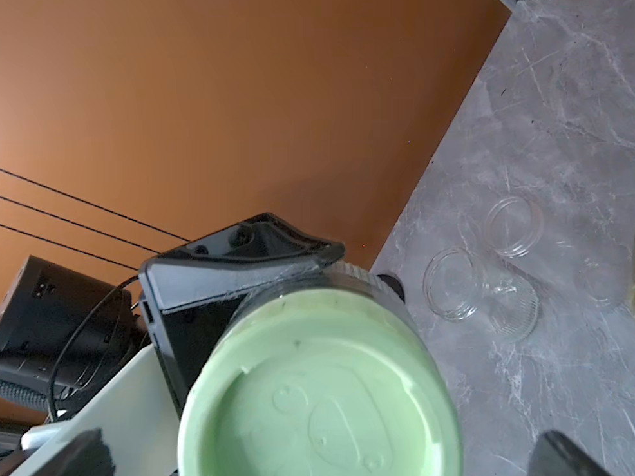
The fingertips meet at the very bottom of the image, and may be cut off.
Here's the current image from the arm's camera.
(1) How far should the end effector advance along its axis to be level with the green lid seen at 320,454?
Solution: around 1.7 centimeters
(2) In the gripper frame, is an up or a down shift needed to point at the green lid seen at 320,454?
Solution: down
